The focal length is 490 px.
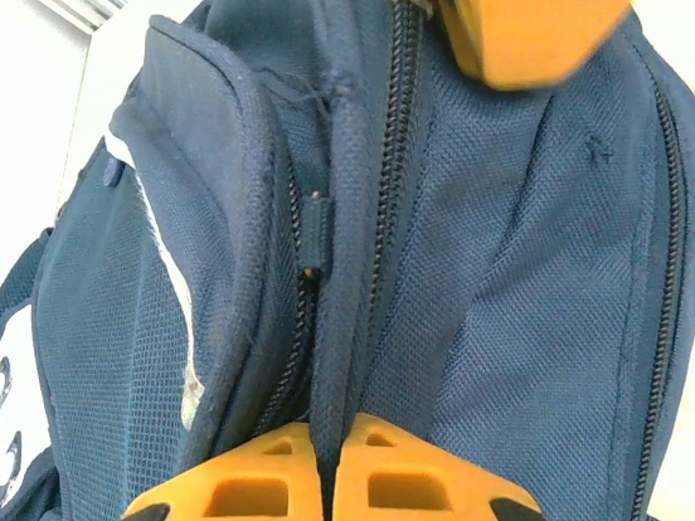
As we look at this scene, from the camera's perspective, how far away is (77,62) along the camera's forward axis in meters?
0.63

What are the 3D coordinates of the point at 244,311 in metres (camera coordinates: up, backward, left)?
(-0.008, -0.077, 0.016)

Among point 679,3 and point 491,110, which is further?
point 679,3

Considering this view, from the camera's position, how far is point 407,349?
9.9cm

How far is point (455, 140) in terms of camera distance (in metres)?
0.10

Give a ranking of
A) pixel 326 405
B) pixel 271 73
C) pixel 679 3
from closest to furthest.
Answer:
pixel 326 405 < pixel 271 73 < pixel 679 3

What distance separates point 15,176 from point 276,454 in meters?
0.57

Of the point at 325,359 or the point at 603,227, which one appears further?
the point at 603,227

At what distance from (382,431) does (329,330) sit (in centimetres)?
2.0

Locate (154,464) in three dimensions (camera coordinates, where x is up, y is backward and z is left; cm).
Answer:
(-4.7, -10.9, 4.4)

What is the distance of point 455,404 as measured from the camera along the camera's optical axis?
0.351ft

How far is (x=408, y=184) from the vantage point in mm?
92

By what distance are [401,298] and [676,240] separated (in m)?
0.07

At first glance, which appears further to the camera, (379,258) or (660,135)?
(660,135)

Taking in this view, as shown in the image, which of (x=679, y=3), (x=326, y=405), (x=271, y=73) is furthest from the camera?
(x=679, y=3)

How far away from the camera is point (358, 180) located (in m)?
0.08

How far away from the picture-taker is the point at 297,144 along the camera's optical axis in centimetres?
9.2

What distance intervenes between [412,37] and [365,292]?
0.05m

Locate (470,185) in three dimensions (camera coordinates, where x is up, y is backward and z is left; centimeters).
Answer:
(1.5, -10.0, -2.5)

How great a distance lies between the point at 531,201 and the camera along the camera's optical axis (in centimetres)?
10.7

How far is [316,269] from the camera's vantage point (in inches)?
3.18

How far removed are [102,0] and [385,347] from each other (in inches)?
26.71

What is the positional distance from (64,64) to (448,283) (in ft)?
2.26
